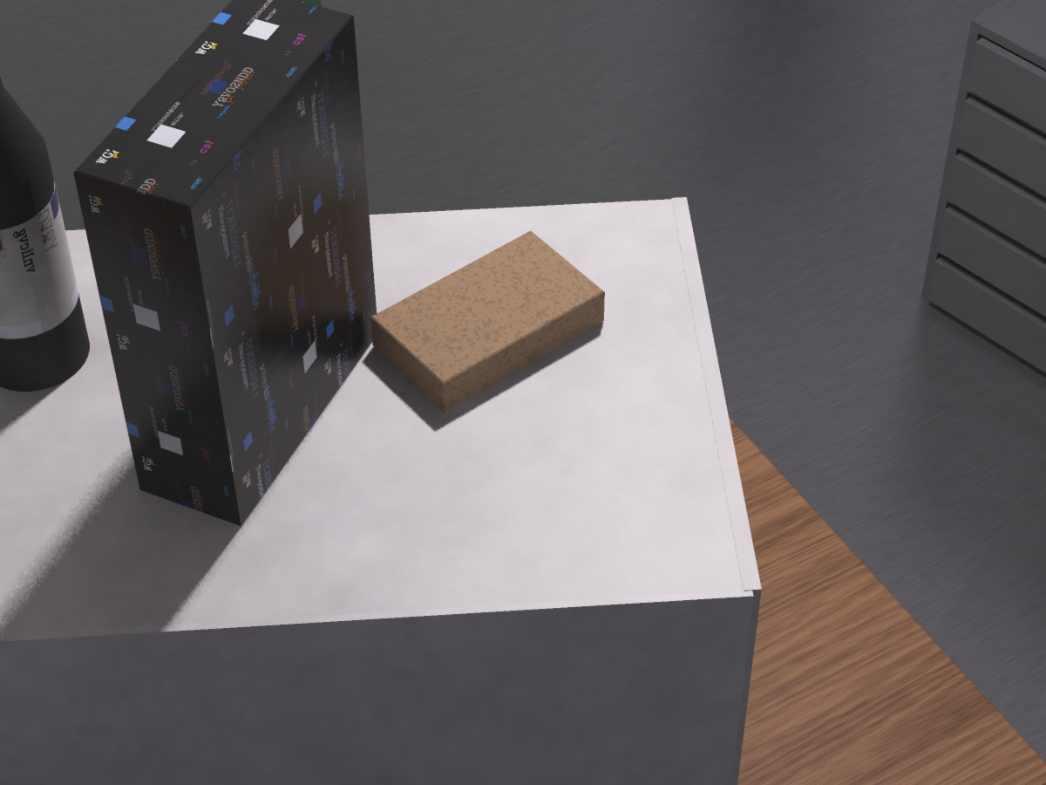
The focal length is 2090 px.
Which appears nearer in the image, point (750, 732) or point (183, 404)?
point (183, 404)

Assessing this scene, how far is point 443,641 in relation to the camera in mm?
1034

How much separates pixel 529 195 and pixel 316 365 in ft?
6.200

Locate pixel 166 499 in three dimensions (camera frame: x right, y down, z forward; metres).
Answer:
(-0.182, 0.055, 1.069)

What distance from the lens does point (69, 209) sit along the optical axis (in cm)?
293.8

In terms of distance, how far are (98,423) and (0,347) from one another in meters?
0.064

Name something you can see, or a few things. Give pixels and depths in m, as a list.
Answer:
- box [487,320]: 1.126 m

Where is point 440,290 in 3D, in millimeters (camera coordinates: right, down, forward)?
(-45, -56, 1143)

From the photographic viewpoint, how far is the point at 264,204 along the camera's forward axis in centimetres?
97.1

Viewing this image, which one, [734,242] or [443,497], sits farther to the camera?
[734,242]

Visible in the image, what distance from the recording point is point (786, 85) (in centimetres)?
312.4

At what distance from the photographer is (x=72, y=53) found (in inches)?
125.47

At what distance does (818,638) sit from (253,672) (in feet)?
1.750

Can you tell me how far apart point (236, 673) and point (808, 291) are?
187.1cm

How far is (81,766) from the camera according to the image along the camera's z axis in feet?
3.572

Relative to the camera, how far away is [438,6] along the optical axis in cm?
326.5

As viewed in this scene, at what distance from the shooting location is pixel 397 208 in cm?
293.6

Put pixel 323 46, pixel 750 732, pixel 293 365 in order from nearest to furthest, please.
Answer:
1. pixel 323 46
2. pixel 293 365
3. pixel 750 732
